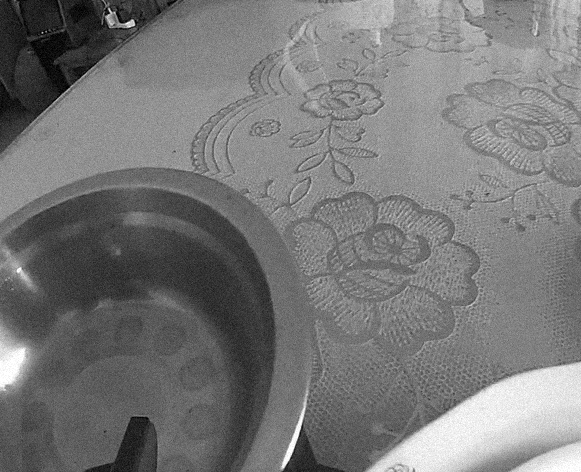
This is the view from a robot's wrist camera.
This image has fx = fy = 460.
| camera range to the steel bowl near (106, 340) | 17.3 centimeters |
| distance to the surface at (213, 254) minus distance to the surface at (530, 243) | -3.7 centimeters |
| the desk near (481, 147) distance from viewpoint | 24.6 centimeters |
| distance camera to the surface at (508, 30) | 35.7 centimeters |
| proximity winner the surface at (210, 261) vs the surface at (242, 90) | the surface at (210, 261) |
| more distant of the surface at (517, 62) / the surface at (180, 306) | the surface at (517, 62) |
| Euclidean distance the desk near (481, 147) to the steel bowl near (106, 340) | 22.3 centimeters |
